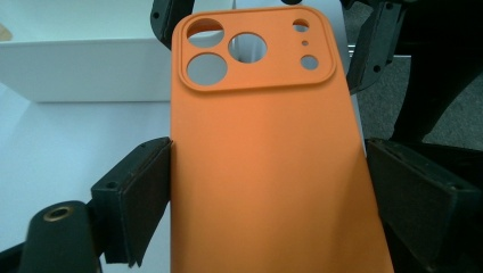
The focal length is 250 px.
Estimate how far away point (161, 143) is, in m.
0.084
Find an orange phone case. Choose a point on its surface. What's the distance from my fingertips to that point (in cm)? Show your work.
Where the fingertips would meet: at (262, 152), depth ≈ 11.4 cm
Orange phone case: at (273, 207), depth ≈ 8.0 cm
Ahead = object depth - fingertip depth = 8.0 - 11.4 = -3.4 cm
Right of the fingertips ≈ 0.1 cm
Down from the fingertips ≈ 1.5 cm
Distance = sqrt(ahead^2 + right^2 + down^2) = sqrt((-3.4)^2 + 0.1^2 + 1.5^2) = 3.7 cm
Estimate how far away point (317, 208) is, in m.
0.080
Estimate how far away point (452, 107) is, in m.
1.020
